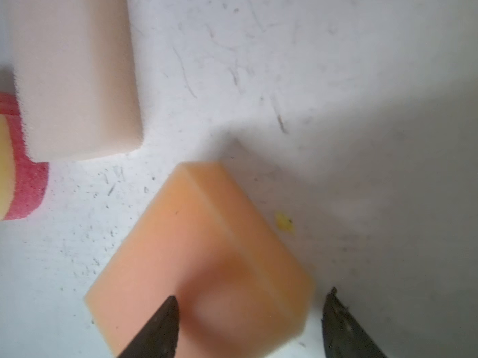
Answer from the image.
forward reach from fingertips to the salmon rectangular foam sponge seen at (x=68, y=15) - 8 cm.
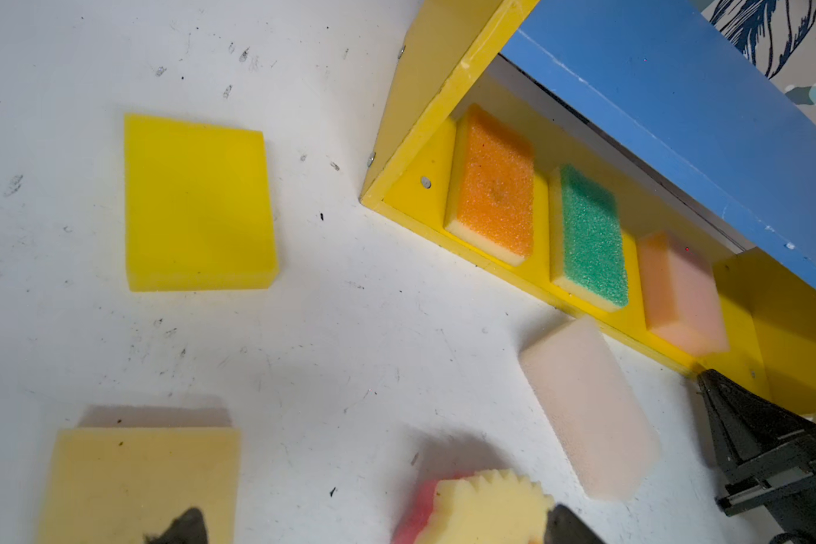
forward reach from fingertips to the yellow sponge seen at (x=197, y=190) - 15 cm.
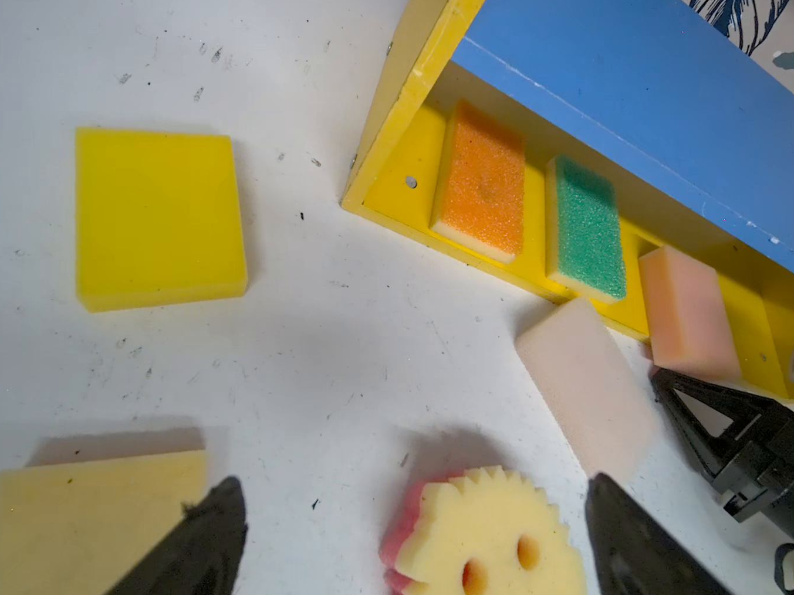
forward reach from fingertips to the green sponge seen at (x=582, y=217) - 26 cm.
